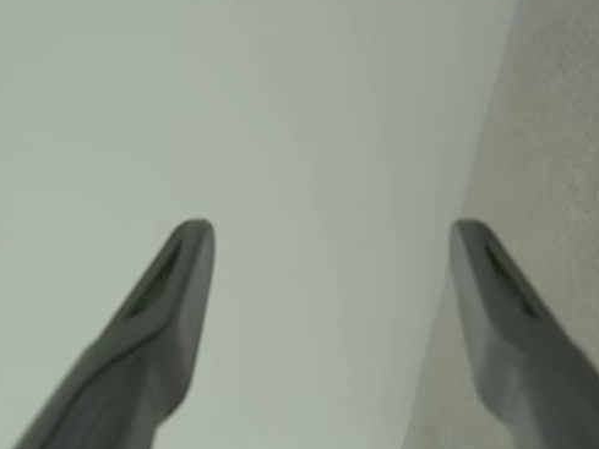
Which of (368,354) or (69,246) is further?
(368,354)

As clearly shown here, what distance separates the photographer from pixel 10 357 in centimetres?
83.8

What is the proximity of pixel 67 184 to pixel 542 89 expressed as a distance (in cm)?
53.7

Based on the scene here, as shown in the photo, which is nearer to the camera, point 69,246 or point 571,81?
point 571,81

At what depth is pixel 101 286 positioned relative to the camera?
763 mm

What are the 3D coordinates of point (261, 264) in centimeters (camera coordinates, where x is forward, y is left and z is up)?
(73.5, 4.6, -4.9)

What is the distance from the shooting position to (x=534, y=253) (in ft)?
0.978

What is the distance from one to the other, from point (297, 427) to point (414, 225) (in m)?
0.401

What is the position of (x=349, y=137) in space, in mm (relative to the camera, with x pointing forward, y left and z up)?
(633, -54, 93)

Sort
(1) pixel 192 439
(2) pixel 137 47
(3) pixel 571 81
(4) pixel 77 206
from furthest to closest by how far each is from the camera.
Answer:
1. (1) pixel 192 439
2. (4) pixel 77 206
3. (2) pixel 137 47
4. (3) pixel 571 81

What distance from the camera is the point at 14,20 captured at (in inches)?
22.72

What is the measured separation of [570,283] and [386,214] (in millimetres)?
429

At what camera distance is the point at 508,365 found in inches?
3.14

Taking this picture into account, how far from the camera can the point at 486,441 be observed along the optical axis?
35.0cm

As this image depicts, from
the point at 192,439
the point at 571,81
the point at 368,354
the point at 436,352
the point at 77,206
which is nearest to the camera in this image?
the point at 571,81

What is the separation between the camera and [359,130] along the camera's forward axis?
0.628 meters

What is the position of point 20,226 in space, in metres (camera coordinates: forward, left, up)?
(0.715, 0.328, -0.002)

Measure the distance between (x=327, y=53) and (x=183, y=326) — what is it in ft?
1.727

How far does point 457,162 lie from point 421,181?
0.045 meters

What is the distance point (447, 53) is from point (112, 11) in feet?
1.070

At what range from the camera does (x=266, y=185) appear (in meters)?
0.671

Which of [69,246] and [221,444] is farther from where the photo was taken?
[221,444]

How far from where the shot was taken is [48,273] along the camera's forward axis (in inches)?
29.70
